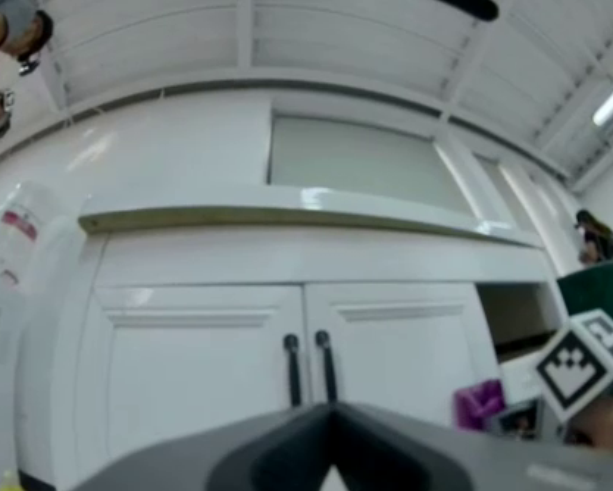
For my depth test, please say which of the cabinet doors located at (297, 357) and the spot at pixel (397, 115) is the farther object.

the spot at pixel (397, 115)

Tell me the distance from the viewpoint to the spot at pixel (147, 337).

22.2 cm

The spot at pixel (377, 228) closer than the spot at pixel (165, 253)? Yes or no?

no

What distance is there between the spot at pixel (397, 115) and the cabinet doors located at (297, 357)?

243.9 cm

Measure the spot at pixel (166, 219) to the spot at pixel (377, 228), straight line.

31.4 cm

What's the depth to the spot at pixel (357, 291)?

28.1 cm

